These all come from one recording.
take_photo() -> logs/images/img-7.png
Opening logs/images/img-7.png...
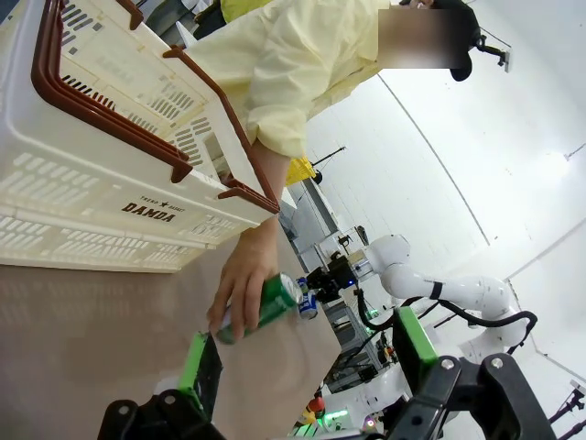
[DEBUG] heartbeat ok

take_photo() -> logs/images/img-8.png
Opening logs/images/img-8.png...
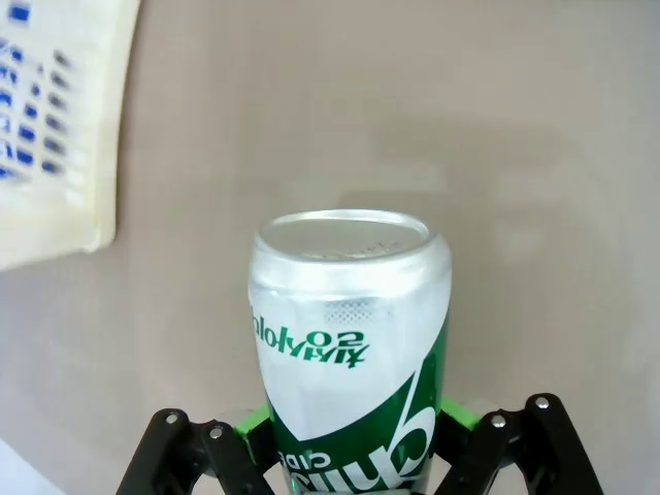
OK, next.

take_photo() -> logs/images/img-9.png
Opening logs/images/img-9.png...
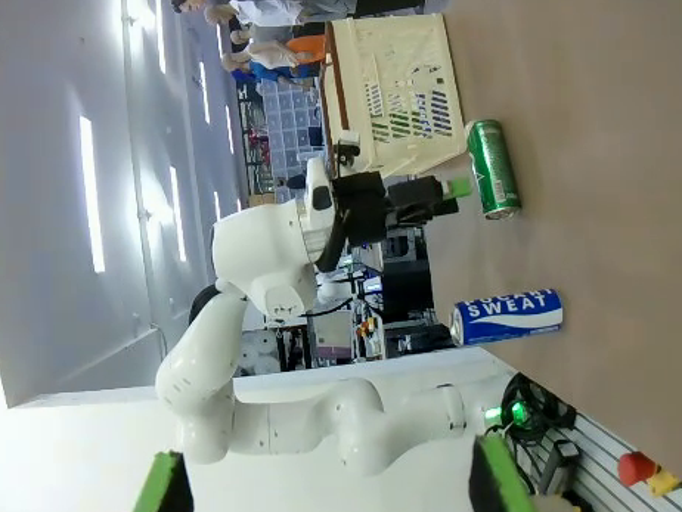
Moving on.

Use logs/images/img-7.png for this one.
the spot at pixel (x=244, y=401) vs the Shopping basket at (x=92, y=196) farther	The spot at pixel (x=244, y=401)
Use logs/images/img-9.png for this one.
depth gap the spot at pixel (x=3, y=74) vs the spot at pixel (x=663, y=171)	2047 mm
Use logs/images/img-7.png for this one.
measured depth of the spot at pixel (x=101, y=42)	329 mm
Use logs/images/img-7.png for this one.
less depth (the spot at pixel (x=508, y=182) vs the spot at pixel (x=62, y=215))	The spot at pixel (x=62, y=215)
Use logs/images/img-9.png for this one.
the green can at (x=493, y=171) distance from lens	661 mm
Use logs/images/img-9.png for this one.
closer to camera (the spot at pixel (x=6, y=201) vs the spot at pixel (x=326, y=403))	The spot at pixel (x=326, y=403)
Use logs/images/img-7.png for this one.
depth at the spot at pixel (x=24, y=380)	200 mm
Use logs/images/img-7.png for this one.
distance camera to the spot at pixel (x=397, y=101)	3880 mm
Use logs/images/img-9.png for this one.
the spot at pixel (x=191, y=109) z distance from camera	5596 mm
